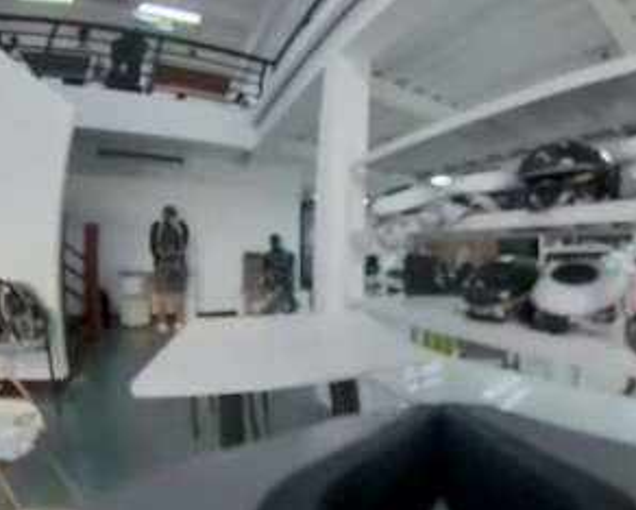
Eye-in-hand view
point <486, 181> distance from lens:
1.11 m
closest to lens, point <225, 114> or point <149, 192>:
point <225, 114>
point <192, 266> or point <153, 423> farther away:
point <192, 266>
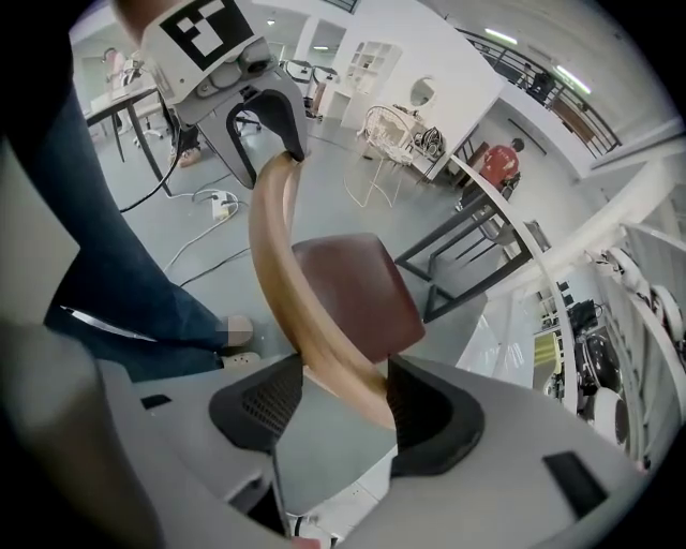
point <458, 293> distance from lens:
1.25 m
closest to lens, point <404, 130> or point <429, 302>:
point <429, 302>
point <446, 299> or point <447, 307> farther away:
point <446, 299>
